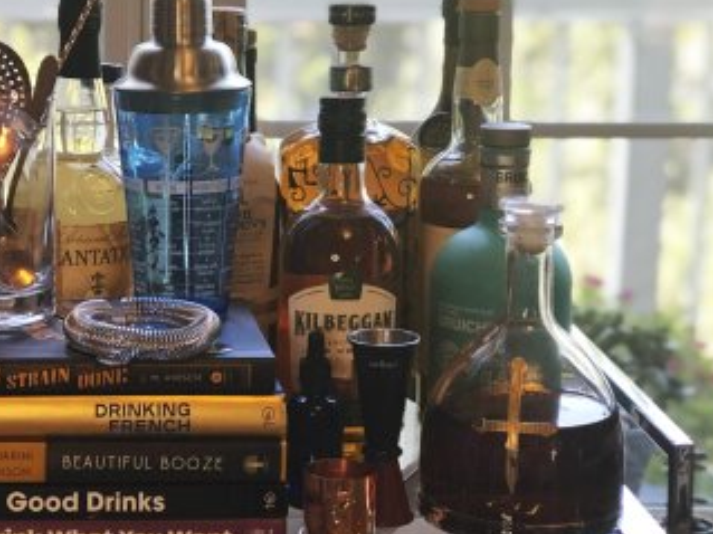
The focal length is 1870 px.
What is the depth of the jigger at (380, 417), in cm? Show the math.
Edge pixels: (382, 328), (407, 524)
Actual size ≈ 11.6 cm
Size in pixels = √((407 − 382)² + (524 − 328)²) = 198 px
Distance from the camera = focal length × actual size / size in pixels = 1870 × 11.6 / 198 = 109.6 cm
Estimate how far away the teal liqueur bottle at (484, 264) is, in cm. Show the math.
Edge pixels: (525, 125), (424, 405)
Actual size ≈ 18.9 cm
Size in pixels = √((525 − 424)² + (405 − 125)²) = 298 px
Distance from the camera = focal length × actual size / size in pixels = 1870 × 18.9 / 298 = 118.6 cm
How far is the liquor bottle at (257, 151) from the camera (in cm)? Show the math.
Edge pixels: (242, 8), (265, 335)
Actual size ≈ 22.2 cm
Size in pixels = √((265 − 242)² + (335 − 8)²) = 328 px
Distance from the camera = focal length × actual size / size in pixels = 1870 × 22.2 / 328 = 126.6 cm
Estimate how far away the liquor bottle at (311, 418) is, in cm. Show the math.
Edge pixels: (318, 330), (297, 507)
Actual size ≈ 10.6 cm
Size in pixels = √((318 − 297)² + (507 − 330)²) = 178 px
Distance from the camera = focal length × actual size / size in pixels = 1870 × 10.6 / 178 = 111.4 cm
